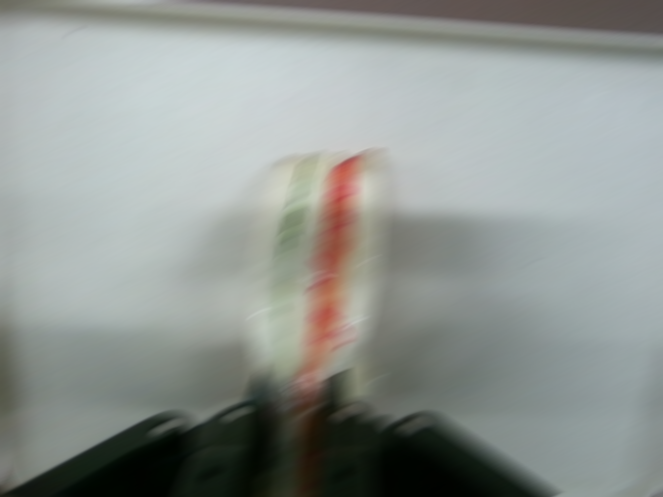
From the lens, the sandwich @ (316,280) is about fourteen centimetres away.
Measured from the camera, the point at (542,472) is twenty-four centimetres away.
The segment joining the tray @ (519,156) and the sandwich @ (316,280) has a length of thirteen centimetres.
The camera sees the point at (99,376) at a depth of twenty-two centimetres.
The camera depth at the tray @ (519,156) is twenty centimetres.
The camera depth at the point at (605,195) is twenty-one centimetres.
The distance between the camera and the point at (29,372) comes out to twenty-two centimetres.
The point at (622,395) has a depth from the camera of twenty-three centimetres.
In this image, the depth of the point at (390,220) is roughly twenty-one centimetres.
